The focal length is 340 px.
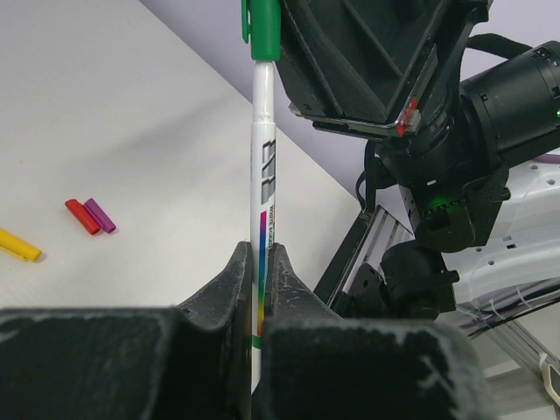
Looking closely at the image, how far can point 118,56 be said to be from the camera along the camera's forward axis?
0.543 metres

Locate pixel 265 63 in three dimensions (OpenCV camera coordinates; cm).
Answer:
(-0.5, -5.4, 12.5)

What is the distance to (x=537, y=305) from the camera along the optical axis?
1.976 ft

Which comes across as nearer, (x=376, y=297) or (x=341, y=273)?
(x=376, y=297)

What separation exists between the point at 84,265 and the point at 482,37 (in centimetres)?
37.2

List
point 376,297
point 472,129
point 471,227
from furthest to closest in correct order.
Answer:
1. point 376,297
2. point 471,227
3. point 472,129

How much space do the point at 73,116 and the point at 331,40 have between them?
1.316ft

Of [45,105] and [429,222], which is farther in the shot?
[45,105]

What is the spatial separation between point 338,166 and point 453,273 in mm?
376

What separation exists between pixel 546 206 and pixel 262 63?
279 mm

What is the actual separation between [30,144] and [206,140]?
9.16 inches

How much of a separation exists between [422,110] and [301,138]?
1.757 feet

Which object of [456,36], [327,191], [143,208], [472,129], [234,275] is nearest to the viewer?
[234,275]

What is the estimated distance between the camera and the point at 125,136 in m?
0.447

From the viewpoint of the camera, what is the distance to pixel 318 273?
0.491m

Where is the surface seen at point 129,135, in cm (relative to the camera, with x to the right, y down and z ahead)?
(-19.9, -10.2, 45.2)

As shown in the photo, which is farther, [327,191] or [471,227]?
[327,191]

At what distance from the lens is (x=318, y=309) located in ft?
0.276

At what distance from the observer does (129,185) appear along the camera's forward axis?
404 mm

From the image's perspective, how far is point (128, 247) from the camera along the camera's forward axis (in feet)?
1.167

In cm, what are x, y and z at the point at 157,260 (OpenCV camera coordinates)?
(-12.9, 5.1, 36.5)

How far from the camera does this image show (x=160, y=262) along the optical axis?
366 millimetres

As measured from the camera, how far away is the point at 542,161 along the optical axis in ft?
0.919
